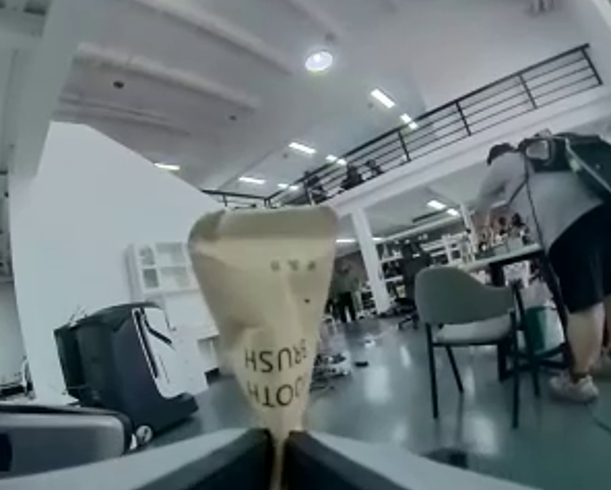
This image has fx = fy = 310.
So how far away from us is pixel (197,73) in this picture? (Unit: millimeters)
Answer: about 6434 millimeters
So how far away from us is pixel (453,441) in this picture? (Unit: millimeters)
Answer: about 1197 millimeters
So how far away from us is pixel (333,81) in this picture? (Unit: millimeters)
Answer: about 7152 millimeters
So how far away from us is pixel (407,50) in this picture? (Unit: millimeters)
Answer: about 5905 millimeters
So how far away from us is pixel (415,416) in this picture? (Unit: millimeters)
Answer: about 1561 millimeters
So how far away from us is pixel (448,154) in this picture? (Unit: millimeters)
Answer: about 5479 millimeters
